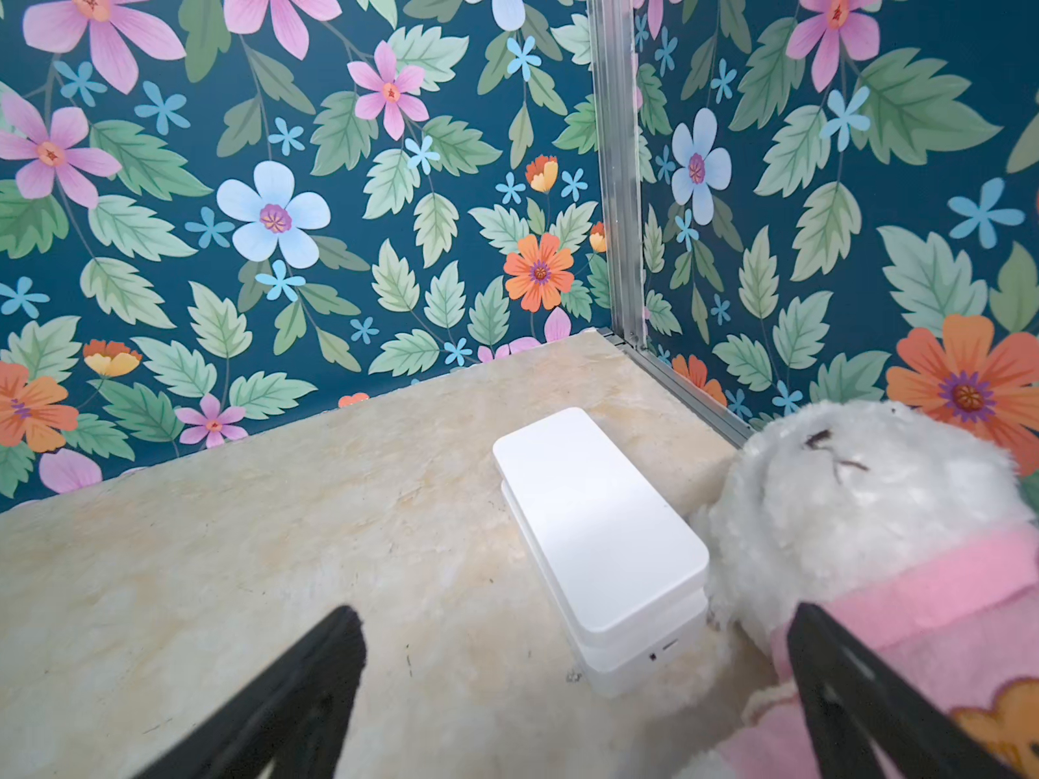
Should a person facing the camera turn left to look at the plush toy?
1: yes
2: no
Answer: 1: yes
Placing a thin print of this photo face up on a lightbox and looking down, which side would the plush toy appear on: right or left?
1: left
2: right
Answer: 2: right
